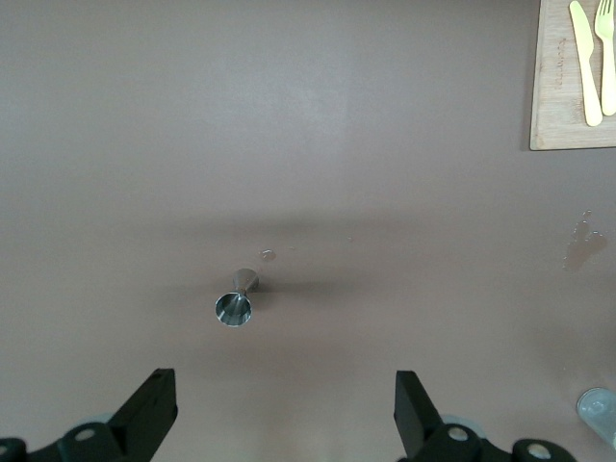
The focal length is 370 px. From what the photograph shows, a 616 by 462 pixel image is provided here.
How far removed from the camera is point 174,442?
0.66 meters

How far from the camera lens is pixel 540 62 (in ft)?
1.73

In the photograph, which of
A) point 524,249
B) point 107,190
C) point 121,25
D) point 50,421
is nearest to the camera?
point 121,25

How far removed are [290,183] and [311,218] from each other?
6.2 centimetres

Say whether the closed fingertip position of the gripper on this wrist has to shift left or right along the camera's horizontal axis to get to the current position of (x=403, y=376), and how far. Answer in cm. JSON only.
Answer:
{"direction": "right", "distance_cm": 5.4}

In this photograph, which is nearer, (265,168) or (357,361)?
(265,168)

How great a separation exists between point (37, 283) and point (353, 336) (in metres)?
0.52

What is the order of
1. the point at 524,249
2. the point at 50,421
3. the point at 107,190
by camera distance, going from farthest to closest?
1. the point at 50,421
2. the point at 524,249
3. the point at 107,190

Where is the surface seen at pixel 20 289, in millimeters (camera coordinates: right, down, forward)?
(-462, 86, 587)

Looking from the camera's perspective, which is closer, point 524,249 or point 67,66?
point 67,66

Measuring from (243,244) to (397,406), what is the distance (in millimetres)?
450

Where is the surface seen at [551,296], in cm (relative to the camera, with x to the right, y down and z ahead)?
(40.4, 10.4, 62.3)

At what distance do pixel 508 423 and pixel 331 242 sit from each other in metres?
0.48

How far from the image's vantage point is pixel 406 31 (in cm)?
52.1

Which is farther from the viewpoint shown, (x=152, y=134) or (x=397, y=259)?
(x=397, y=259)

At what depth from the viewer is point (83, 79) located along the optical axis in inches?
20.50

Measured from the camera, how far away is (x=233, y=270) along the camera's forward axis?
1.950ft

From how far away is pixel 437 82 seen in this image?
538mm

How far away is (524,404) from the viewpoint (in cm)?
67.1

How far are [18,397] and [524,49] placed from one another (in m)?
0.98

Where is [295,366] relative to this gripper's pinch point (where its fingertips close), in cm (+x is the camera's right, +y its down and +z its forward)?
(-1.5, 16.2, 47.3)

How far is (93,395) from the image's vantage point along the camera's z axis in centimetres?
63.5

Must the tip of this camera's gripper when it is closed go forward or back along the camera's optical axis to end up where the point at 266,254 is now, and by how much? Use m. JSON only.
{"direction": "forward", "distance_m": 0.426}

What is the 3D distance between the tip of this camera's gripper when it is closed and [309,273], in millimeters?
435

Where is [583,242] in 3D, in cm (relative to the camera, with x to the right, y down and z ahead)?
(44.5, 1.1, 60.2)

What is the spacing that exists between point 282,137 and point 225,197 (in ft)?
0.41

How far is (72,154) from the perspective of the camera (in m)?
0.54
